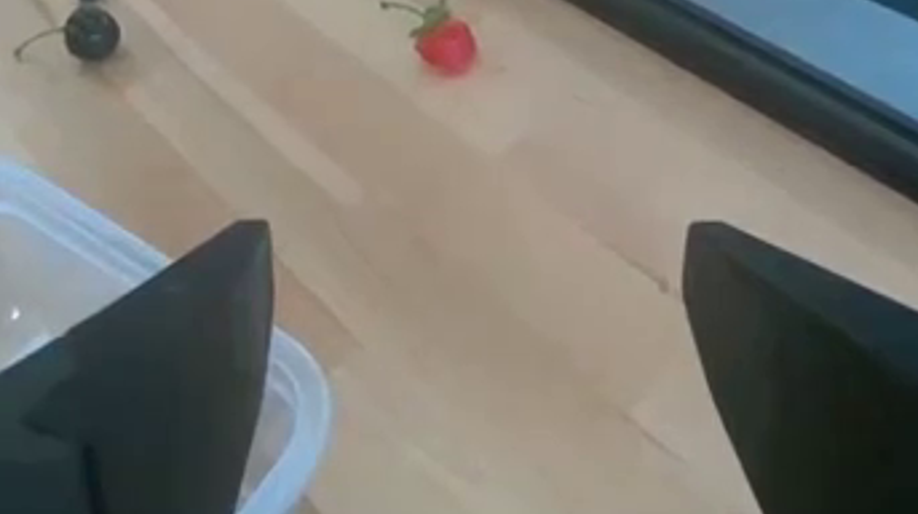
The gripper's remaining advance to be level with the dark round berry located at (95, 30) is 32.5 centimetres.
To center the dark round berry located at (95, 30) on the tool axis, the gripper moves 16.3 centimetres left and 4.7 centimetres down.
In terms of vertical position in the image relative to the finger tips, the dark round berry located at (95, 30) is further up.
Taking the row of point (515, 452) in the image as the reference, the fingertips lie above it.
